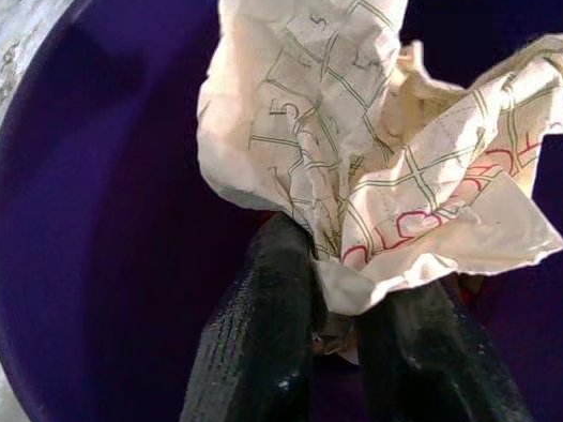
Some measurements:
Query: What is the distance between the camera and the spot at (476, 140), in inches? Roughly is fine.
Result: 3 in
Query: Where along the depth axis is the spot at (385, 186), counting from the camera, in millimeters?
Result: 76 mm
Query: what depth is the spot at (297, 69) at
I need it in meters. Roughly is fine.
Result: 0.11 m
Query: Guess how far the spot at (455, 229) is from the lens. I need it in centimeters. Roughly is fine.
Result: 7 cm
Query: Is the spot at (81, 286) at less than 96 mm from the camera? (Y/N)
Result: N
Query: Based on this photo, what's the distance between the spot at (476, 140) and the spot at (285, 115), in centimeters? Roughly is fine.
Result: 5 cm
